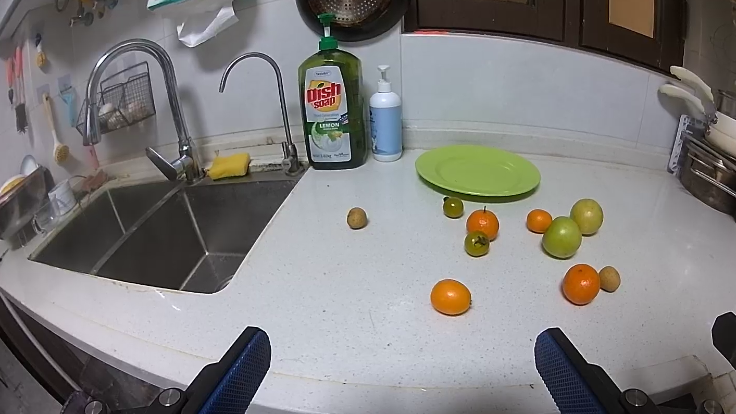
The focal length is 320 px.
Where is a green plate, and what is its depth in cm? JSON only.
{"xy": [468, 170], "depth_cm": 56.3}
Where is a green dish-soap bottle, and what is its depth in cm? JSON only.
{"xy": [329, 74], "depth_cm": 48.2}
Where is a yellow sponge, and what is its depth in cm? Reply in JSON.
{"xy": [234, 165], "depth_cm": 62.5}
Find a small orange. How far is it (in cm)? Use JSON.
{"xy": [581, 283], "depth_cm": 28.5}
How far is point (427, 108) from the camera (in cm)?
63.5
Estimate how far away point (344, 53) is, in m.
0.491
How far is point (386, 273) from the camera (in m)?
0.351
